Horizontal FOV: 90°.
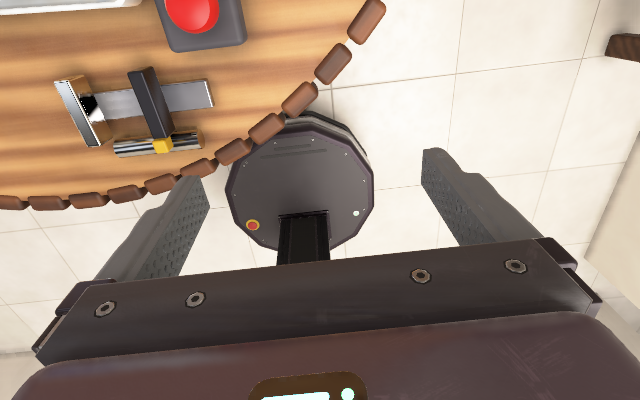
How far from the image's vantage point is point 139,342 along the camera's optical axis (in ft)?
0.21

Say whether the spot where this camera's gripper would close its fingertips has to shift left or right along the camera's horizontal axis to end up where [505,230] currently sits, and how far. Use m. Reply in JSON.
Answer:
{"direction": "right", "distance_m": 0.061}

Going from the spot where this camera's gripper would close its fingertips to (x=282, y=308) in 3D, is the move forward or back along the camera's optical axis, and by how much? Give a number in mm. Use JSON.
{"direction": "back", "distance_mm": 96}

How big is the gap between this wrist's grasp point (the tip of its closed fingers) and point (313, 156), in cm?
86.4

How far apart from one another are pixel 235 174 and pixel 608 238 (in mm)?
1713

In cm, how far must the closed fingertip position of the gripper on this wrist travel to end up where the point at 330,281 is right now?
9.6

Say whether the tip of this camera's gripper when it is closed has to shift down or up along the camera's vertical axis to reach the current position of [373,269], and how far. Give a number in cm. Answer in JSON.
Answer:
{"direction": "down", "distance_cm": 2.7}

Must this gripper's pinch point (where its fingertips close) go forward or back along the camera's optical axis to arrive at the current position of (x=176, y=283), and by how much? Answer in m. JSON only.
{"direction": "back", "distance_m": 0.087}

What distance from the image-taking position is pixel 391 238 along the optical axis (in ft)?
5.07

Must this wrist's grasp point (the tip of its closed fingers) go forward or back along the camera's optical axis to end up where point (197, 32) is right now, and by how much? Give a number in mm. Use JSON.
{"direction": "forward", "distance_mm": 185}

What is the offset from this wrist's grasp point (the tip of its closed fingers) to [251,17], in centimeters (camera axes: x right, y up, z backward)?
(-8.1, 21.5, -23.1)

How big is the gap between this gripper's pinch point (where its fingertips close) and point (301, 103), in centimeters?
31.1

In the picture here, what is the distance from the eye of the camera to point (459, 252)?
0.07 metres

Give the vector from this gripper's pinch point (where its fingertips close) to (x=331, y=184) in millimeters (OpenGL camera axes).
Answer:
(43, 41, -911)

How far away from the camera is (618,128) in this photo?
1288 mm

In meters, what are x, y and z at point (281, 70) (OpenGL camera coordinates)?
(-0.052, 0.174, -0.428)

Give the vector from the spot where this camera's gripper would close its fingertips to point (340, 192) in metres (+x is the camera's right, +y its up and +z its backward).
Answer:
(0.074, 0.015, -0.929)

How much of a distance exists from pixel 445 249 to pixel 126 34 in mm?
475

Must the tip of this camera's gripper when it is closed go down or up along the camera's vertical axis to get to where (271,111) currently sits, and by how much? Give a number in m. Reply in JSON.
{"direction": "up", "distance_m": 0.116}
